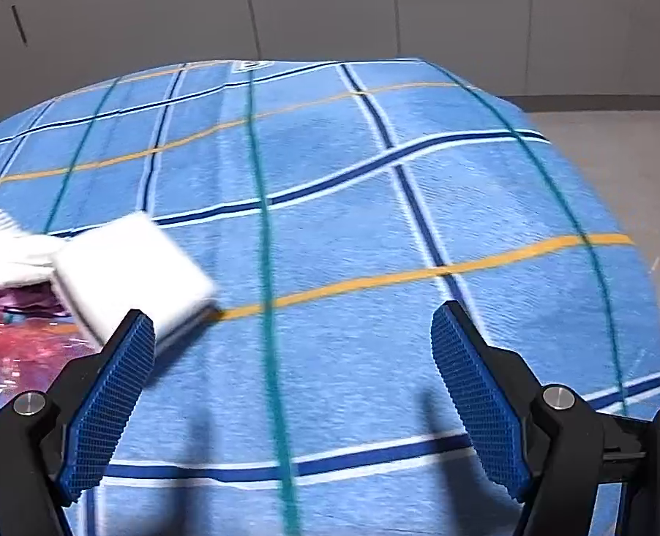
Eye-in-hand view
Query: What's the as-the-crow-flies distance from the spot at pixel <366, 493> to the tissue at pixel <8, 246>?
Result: around 8.2 inches
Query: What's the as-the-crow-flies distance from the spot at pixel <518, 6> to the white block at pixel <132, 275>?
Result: around 53.6 inches
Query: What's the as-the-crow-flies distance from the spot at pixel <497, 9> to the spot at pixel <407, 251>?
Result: around 49.3 inches
